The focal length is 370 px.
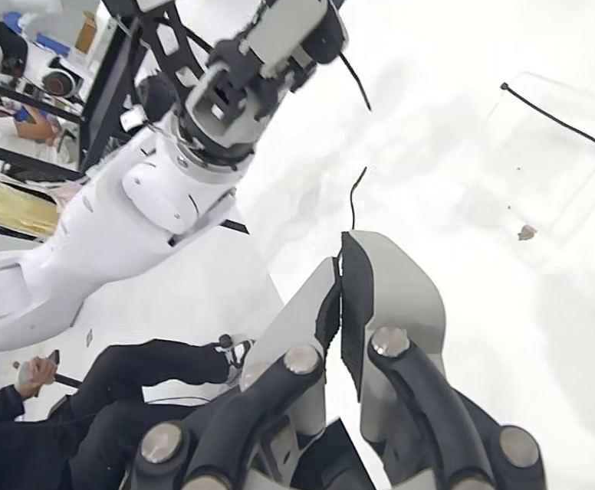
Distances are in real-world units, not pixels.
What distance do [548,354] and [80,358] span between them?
2.881 meters

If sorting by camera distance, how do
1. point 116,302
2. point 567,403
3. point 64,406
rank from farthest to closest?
1. point 116,302
2. point 64,406
3. point 567,403

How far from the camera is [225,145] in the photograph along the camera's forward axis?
291 mm

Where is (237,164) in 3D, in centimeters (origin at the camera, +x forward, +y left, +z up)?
(33.5, 5.4, 7.2)

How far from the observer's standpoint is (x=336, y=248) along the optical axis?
0.412 m

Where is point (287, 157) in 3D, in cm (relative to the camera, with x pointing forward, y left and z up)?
(52.4, 1.6, 12.4)

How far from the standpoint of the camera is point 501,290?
266mm

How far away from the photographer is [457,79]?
0.329 meters

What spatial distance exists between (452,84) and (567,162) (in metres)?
0.142

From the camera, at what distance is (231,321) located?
1489 millimetres

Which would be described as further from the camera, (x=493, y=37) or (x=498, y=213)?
(x=493, y=37)

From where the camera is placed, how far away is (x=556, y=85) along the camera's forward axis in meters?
0.255

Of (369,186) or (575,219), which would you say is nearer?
(575,219)

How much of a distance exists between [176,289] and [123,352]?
0.753 meters

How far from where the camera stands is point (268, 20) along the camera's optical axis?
0.202 m

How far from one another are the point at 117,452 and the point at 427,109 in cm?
110.5

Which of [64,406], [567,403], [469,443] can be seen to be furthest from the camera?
[64,406]

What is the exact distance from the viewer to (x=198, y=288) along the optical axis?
1741 millimetres

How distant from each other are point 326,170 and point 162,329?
5.457 ft

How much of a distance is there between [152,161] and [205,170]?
0.060 meters

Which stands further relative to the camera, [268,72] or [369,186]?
[369,186]

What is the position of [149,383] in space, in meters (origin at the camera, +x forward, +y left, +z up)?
(1.164, 0.429, -0.402)

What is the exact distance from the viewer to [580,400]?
0.700 feet
